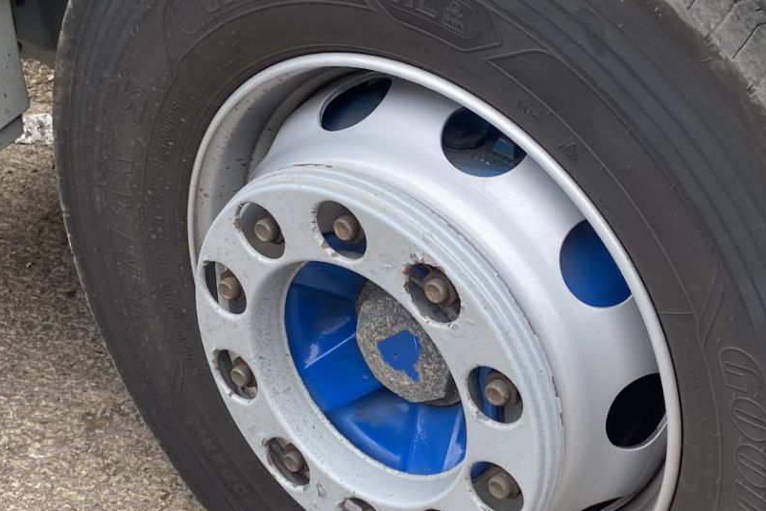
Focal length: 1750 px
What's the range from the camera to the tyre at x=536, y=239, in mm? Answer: Depth: 1543 millimeters.
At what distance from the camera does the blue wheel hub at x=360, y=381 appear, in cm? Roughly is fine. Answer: Roughly 179 centimeters.
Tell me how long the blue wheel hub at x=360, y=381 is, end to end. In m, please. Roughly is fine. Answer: It measures roughly 0.25 meters.
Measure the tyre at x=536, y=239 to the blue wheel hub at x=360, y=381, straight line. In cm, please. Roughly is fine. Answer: Roughly 33 centimeters.
